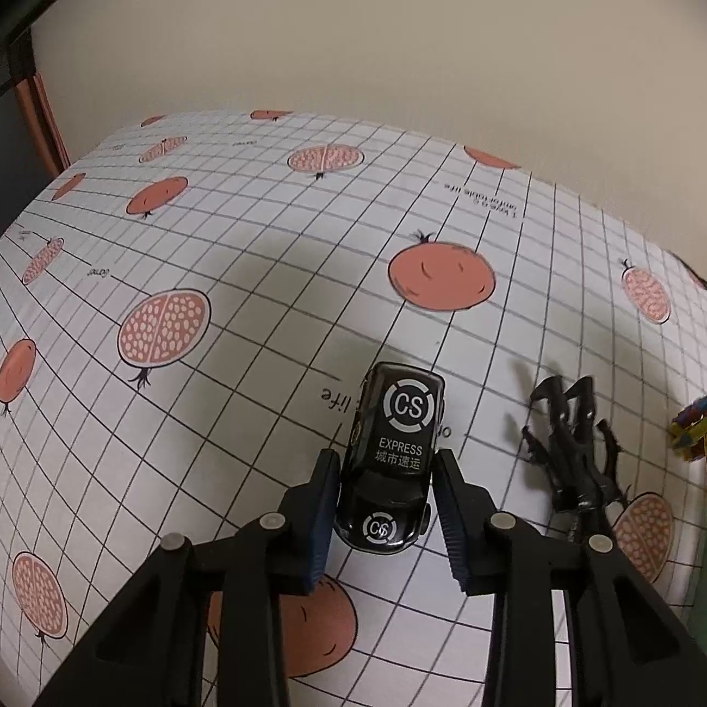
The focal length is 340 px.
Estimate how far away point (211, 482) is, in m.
0.138
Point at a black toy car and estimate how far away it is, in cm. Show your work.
Position in the image: (383, 509)
Edges: (345, 452), (430, 464)
Size in pixels = sqrt((430 - 345)**2 + (464 - 452)**2) = 86 px
Actual size ~ 2.7 cm
Distance from the camera = focal length * actual size / size in pixels = 340 * 2.7 / 86 = 10.7 cm
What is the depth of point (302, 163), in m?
0.258
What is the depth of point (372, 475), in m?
0.098
